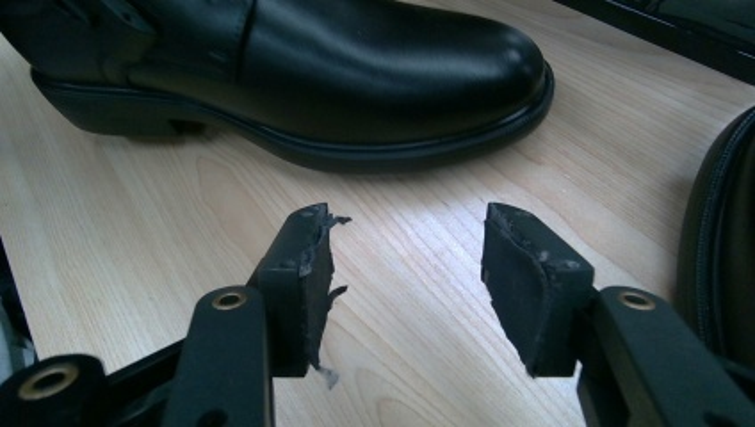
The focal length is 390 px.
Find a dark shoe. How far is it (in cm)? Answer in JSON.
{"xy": [378, 84], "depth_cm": 14.8}
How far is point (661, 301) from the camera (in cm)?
6.8
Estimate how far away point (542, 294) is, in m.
0.073
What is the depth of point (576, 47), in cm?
21.4
